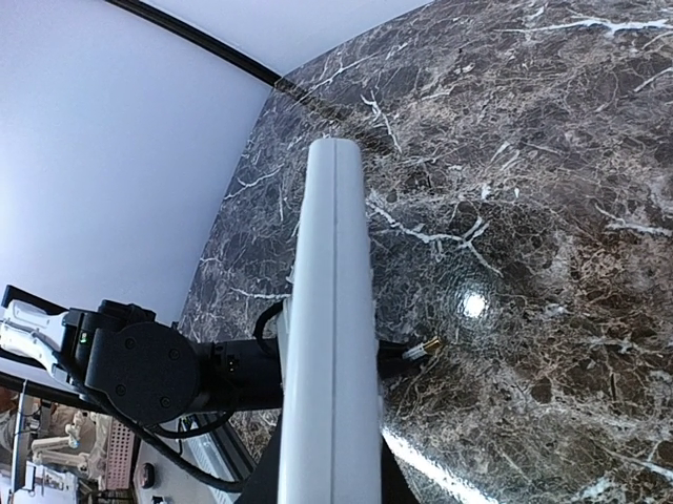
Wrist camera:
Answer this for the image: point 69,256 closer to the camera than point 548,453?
No
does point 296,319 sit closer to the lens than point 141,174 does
Yes
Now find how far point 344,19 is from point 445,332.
Somewhere around 617 millimetres.
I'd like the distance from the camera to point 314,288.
I'd say 71 millimetres.
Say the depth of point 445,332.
275 millimetres from the camera.
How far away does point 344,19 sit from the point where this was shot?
602 millimetres, roughly.
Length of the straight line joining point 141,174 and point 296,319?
It's about 873 millimetres.
